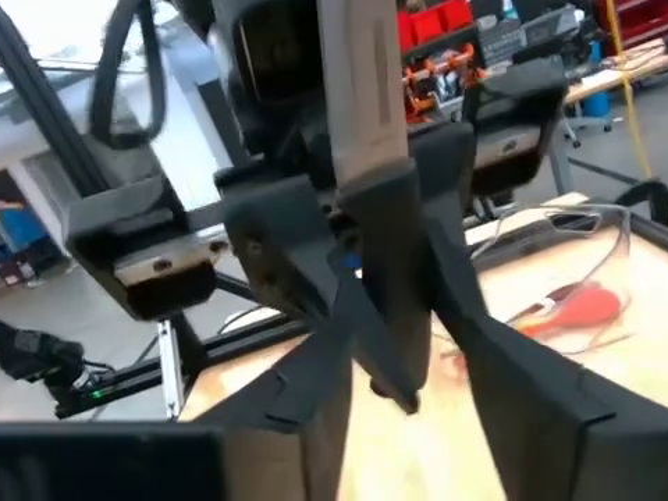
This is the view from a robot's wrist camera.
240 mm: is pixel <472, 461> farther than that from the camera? yes
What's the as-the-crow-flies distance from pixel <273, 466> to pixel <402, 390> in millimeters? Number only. 88
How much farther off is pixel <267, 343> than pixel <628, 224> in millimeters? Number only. 137
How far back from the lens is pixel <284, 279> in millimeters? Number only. 151
